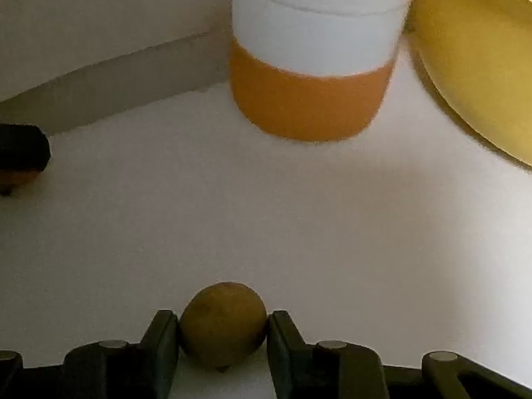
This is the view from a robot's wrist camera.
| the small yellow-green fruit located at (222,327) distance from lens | 14 centimetres |
